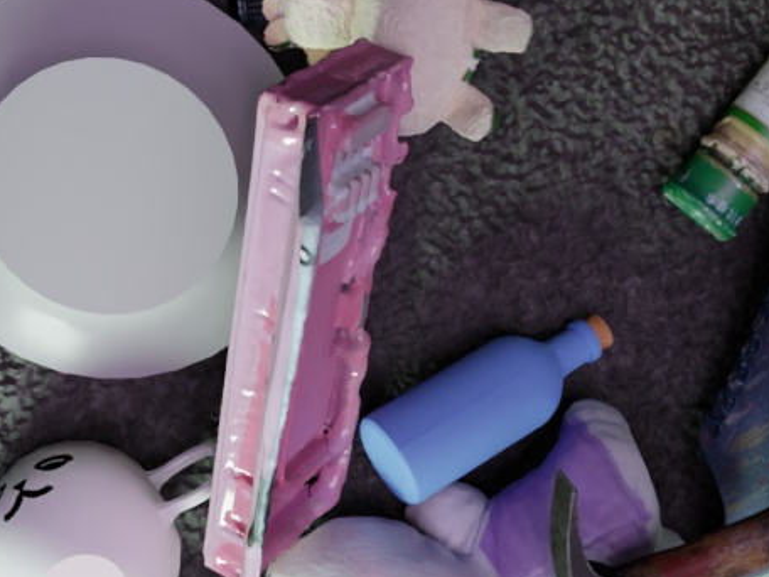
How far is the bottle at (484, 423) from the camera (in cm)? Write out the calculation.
Opposite edges: (374, 471), (606, 331)
True span ≈ 13.0 cm
Span in pixels = √((606 - 374)² + (471 - 331)²) = 271 px
Focal length ≈ 1550 px
Depth = focal length · true span / span in pixels = 1550 · 13.0 / 271 = 74.4 cm
